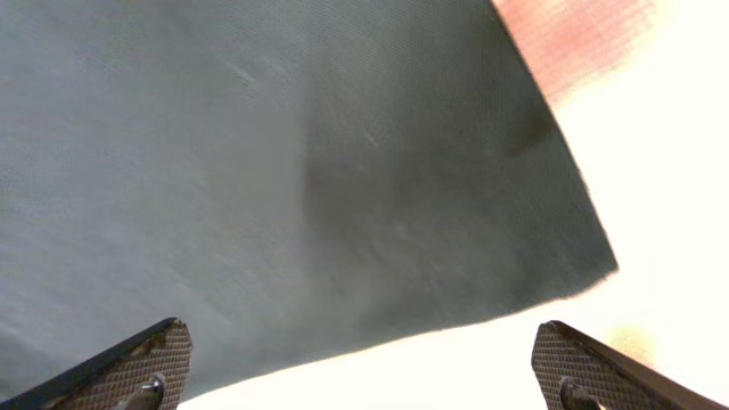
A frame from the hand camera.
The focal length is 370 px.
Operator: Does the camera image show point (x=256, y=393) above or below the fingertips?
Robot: below
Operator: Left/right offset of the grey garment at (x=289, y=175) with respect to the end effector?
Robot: 3.0cm left
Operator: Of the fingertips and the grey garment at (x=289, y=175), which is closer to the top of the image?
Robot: the grey garment at (x=289, y=175)
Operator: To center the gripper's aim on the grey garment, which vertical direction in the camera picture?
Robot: up
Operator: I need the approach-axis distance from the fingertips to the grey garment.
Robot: 7.3cm
